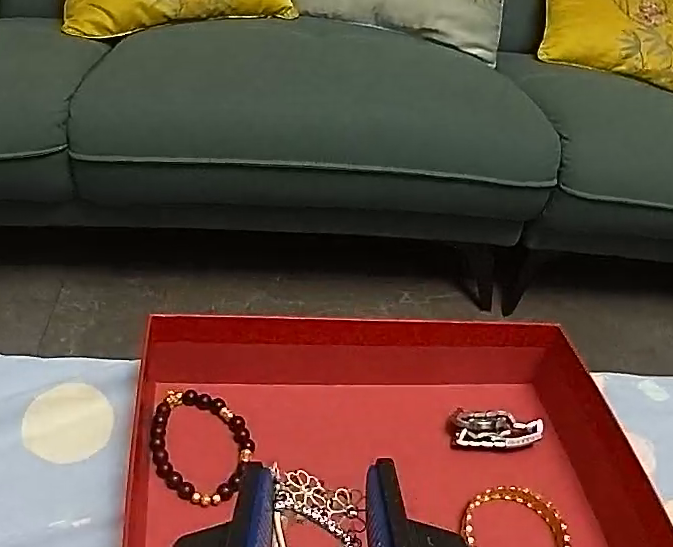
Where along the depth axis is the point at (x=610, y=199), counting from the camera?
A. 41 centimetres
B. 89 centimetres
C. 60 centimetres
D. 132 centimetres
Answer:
B. 89 centimetres
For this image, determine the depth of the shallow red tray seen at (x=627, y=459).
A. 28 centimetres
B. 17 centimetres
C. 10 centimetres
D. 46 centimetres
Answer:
A. 28 centimetres
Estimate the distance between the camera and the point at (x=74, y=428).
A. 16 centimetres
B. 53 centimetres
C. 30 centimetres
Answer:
C. 30 centimetres
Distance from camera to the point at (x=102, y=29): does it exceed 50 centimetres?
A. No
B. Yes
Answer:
B. Yes
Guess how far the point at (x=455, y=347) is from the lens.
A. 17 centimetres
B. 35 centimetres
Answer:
B. 35 centimetres
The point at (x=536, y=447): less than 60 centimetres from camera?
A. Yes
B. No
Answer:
A. Yes
